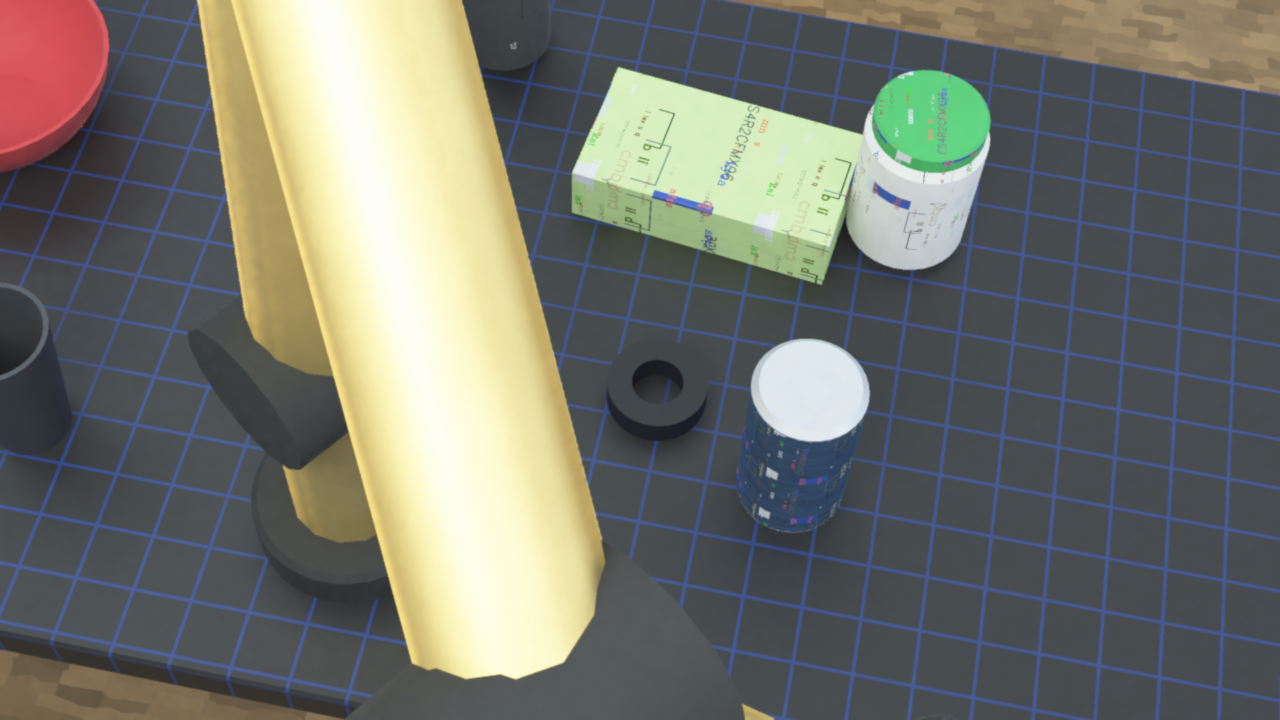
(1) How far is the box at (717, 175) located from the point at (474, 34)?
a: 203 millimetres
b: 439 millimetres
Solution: a
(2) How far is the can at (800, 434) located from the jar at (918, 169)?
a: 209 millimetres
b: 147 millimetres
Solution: a
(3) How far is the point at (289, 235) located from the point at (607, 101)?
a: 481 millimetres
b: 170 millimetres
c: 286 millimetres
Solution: a
